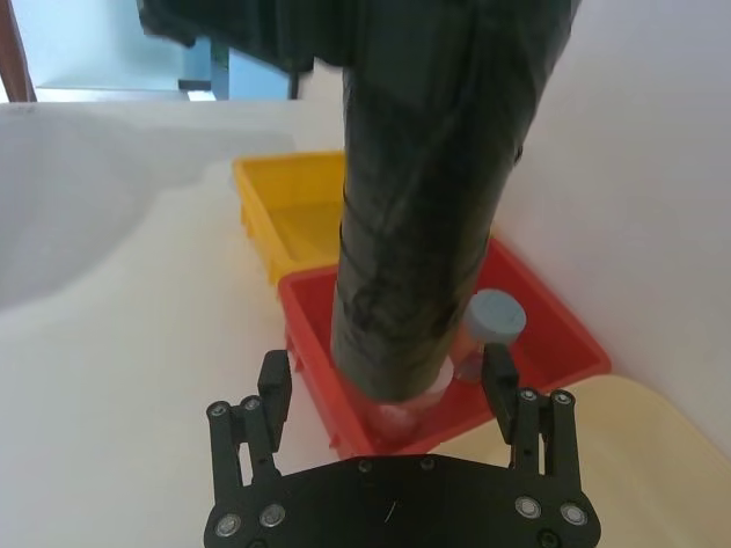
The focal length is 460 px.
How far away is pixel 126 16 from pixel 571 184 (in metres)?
2.234

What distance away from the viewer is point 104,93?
6.974 ft

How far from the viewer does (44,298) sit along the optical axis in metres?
0.403

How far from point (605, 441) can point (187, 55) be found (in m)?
2.380

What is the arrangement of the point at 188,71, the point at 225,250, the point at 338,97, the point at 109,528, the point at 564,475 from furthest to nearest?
the point at 188,71, the point at 338,97, the point at 225,250, the point at 109,528, the point at 564,475

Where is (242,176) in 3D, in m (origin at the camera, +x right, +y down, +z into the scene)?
(-0.124, -0.098, 0.459)

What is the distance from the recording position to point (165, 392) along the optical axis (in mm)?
364

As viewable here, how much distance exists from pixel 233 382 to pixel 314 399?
70mm

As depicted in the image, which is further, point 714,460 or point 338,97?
point 338,97

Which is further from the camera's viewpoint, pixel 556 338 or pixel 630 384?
pixel 556 338

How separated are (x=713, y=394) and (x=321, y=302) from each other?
0.316 meters

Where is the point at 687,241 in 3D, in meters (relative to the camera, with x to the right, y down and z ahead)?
(0.238, -0.024, 0.331)

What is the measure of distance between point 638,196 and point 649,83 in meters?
0.083

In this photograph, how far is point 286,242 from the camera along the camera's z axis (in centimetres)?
50.5

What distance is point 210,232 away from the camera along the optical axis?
48.8 cm

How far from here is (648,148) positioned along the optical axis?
1.130 feet

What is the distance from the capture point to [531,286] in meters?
0.430

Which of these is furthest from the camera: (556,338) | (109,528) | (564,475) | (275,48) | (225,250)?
(225,250)

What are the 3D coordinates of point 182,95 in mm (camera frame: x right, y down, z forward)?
(-909, -886, 2254)

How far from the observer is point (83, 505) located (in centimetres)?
30.1

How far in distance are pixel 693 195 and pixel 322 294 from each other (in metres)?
0.295

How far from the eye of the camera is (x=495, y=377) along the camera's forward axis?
0.536 ft
